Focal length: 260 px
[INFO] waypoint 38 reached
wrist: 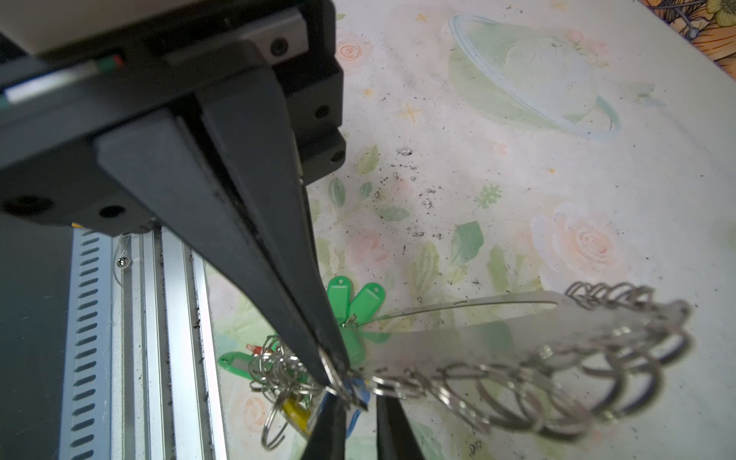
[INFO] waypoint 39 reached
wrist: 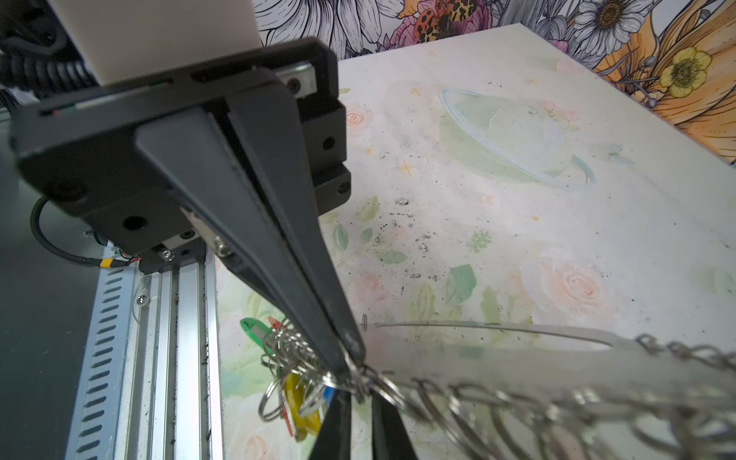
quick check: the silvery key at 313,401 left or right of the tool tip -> Left
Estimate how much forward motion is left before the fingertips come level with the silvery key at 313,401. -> 0.7 cm
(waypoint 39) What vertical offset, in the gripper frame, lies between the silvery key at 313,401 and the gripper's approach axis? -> Down 1.6 cm
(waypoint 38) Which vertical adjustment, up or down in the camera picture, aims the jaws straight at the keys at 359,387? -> Up
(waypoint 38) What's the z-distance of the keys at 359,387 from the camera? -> 8.4 cm
